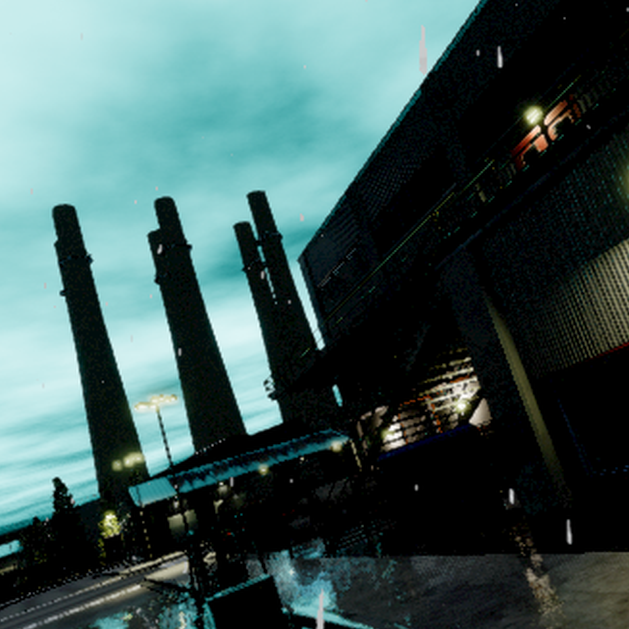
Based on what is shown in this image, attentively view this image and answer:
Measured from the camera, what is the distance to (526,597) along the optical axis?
703 centimetres

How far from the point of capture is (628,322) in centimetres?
742

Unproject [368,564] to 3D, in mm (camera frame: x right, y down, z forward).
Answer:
(1277, 5590, 13642)

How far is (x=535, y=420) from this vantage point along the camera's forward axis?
9.10m

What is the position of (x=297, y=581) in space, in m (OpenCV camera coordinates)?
(-0.32, 6.42, 14.87)

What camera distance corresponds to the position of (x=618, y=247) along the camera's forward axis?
7374 millimetres

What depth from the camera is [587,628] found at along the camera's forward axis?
5.41 m

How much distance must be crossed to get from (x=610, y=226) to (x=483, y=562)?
225 inches

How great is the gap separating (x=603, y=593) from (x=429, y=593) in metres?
3.30

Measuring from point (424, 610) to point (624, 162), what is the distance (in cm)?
636

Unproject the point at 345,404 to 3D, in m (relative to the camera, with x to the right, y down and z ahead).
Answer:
(1.79, 4.70, 31.99)

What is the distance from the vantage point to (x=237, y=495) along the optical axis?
60.9 metres

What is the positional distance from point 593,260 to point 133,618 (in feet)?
66.7

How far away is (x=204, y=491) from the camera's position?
71674mm

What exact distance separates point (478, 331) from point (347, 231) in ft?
72.4

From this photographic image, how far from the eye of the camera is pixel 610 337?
771cm

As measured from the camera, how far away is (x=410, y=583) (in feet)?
33.1
